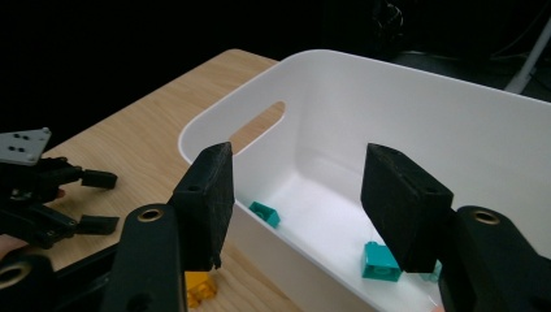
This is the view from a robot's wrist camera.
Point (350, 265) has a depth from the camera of 10.7 in.
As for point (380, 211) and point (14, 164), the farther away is point (14, 164).
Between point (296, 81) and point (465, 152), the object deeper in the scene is point (296, 81).
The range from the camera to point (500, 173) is 8.9 in.
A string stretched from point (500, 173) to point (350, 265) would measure 5.9 in.
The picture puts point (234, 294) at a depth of 10.6 in.
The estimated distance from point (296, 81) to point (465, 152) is 6.6 in.
